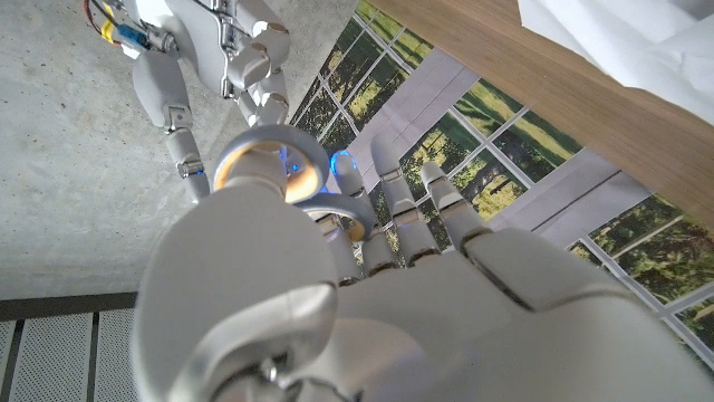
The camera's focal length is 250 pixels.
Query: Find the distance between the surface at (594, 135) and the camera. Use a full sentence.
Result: The surface at (594, 135) is at a depth of 37 cm.
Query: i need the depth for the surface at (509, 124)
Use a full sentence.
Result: From where the picture was taken, the surface at (509, 124) is about 48 cm away.
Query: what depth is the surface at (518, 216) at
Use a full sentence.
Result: The picture puts the surface at (518, 216) at a depth of 44 cm.
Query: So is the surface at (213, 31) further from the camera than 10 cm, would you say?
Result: Yep
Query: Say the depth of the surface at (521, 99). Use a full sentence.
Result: The depth of the surface at (521, 99) is 46 cm.
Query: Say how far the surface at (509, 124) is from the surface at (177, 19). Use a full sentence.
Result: The estimated distance from the surface at (177, 19) to the surface at (509, 124) is 53 cm.
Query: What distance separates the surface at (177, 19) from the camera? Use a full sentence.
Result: The distance from the camera to the surface at (177, 19) is 20 cm.
